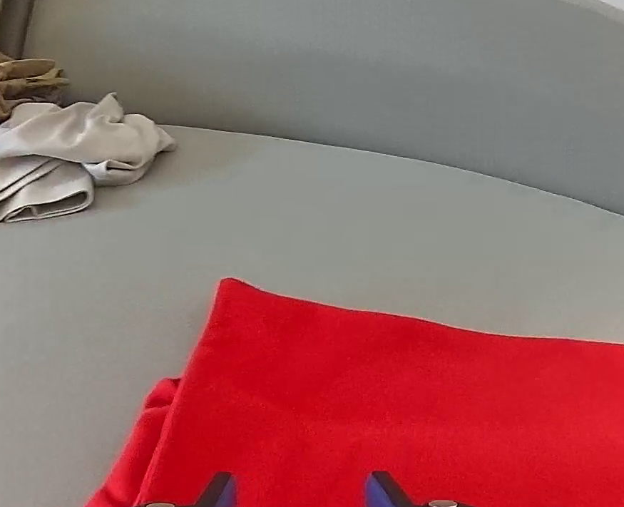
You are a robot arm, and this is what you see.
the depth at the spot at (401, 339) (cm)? Roughly 32.1cm from the viewpoint.
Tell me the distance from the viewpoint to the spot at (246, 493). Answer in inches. Approximately 7.9in.
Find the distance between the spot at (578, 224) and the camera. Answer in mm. Looks like 509mm.
